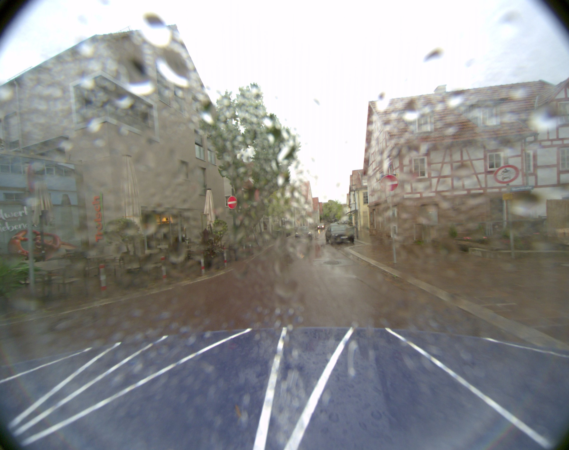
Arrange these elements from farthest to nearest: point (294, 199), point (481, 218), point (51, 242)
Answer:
point (294, 199)
point (481, 218)
point (51, 242)

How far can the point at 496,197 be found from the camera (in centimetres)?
1101

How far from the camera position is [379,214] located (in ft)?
56.0

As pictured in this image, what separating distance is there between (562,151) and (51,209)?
87.9ft

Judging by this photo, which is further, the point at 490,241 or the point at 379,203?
the point at 379,203

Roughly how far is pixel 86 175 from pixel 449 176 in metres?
19.9

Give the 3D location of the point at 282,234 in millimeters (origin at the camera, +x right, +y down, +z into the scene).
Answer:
(-384, 827, 23584)

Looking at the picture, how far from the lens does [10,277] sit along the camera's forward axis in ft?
13.2

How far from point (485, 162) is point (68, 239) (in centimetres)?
2269

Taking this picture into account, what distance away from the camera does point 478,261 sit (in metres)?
6.93

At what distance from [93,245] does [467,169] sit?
2089 cm

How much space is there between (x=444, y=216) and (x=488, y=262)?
569 cm

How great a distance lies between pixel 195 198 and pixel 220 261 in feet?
28.9

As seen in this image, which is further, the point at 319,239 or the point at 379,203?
the point at 319,239

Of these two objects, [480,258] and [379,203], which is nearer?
[480,258]

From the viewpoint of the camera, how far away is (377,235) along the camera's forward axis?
57.2ft

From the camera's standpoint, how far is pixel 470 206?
1124cm

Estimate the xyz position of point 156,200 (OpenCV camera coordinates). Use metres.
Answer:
(-8.03, -1.66, 12.40)

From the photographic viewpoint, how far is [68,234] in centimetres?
1024

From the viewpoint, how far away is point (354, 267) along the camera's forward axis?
7225 millimetres

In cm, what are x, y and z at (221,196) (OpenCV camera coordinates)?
(-602, -292, 1887)

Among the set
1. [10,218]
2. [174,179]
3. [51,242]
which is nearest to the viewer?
[10,218]

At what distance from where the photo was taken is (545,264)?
239 inches
